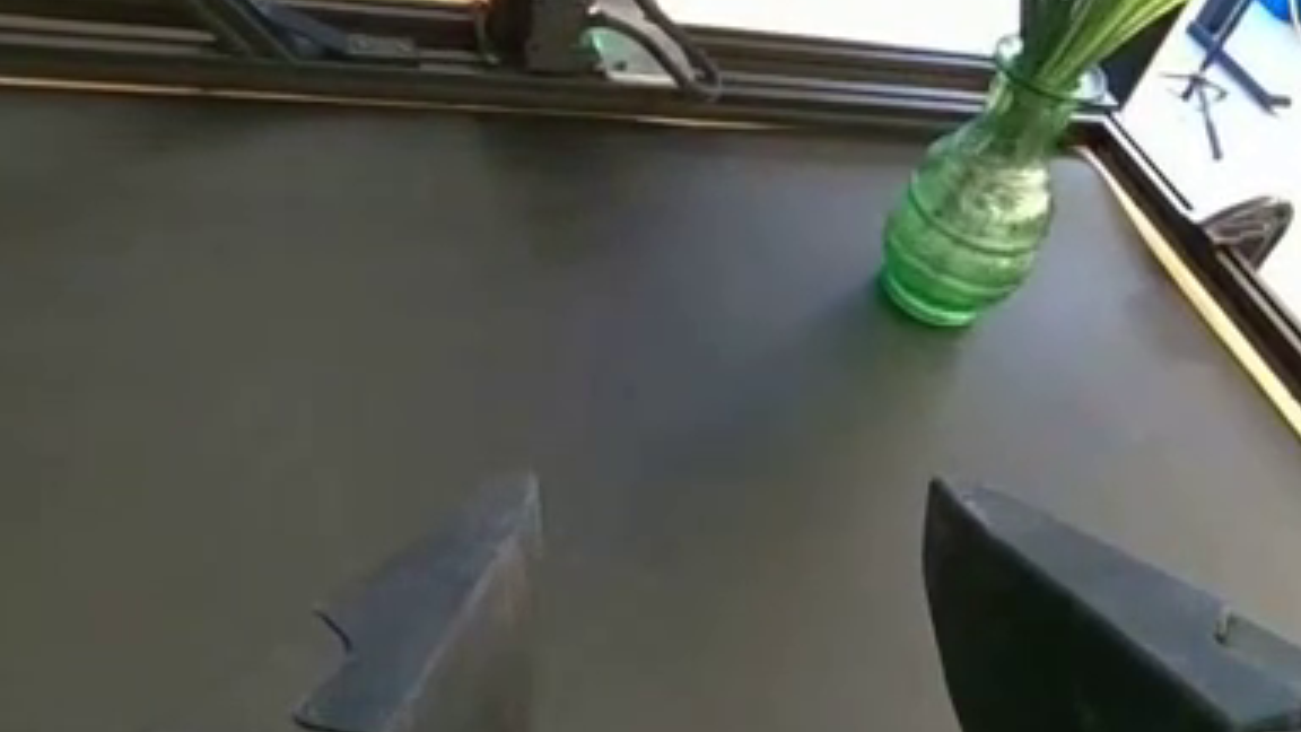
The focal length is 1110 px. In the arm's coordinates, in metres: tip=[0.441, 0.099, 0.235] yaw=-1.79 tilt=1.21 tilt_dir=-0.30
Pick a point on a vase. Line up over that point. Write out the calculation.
Vase: at (970, 215)
Going straight down, the gripper lands: below the image
Error right in the image ≈ 0.173 m
Error up in the image ≈ 0.348 m
Image right, in the arm's axes = (cos(yaw), sin(yaw)) = (cos(-1.79), sin(-1.79)) = (-0.217, -0.976)
Image up, in the arm's axes = (-sin(yaw), cos(yaw)) = (0.976, -0.217)
Move = error right × image right + error up × image up = 0.173 × (-0.217, -0.976) + 0.348 × (0.976, -0.217) = (0.302, -0.244) m
Target = tip + move = (0.441, 0.099) + (0.302, -0.244) = (0.743, -0.145) m
Distance to move = √(0.302² + (-0.244)²) = 0.388 m
Lined up before moving (within 0.02 m)? 0.388 ≥ 0.02, so no
